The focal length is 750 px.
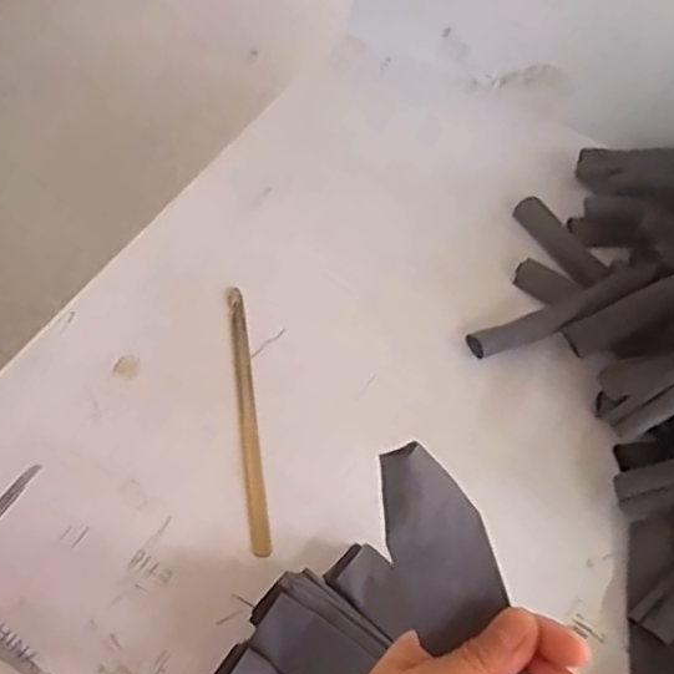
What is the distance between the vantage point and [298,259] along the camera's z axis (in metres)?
0.793

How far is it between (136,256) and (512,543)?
447 millimetres

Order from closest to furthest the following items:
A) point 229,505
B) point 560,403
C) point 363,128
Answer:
point 229,505, point 560,403, point 363,128

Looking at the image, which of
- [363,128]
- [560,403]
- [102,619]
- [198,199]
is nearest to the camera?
[102,619]

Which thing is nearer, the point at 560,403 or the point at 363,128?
the point at 560,403

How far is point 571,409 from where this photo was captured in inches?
27.43

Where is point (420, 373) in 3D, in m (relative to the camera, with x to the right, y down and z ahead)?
(0.076, 0.036, 0.717)

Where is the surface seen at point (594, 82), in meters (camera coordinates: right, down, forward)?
(0.291, -0.287, 0.949)

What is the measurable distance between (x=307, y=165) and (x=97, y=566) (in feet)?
1.664

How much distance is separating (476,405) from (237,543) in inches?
9.94

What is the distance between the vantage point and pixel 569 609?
1.971ft

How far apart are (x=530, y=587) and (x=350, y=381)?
0.774 feet

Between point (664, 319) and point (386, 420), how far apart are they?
0.254 meters

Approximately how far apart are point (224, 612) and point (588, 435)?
35.6 cm

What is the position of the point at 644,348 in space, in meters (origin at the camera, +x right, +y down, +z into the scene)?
(0.268, 0.013, 0.700)

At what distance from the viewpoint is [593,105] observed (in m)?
0.964

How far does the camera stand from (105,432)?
0.628 meters

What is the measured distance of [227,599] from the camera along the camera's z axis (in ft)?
1.834

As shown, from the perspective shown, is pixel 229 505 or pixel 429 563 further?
pixel 229 505

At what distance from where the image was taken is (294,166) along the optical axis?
0.865m

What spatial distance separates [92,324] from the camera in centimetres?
69.2

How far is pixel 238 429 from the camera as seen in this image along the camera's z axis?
0.654 meters

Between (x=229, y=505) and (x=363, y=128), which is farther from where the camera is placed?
(x=363, y=128)
